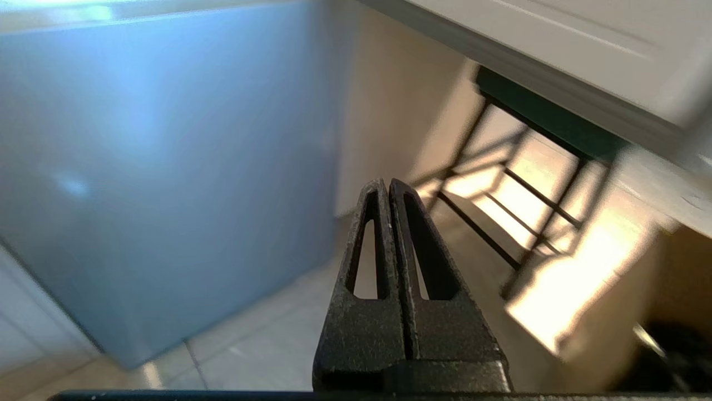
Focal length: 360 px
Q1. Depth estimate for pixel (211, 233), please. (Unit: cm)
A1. 76.9 centimetres.

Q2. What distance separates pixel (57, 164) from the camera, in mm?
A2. 496 millimetres.

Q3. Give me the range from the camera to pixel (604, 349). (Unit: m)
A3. 0.766 metres.

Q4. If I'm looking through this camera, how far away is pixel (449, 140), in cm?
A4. 146.6 centimetres.

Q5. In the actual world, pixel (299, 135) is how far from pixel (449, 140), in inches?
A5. 33.9 inches.

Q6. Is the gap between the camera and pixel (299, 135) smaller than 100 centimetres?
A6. Yes.

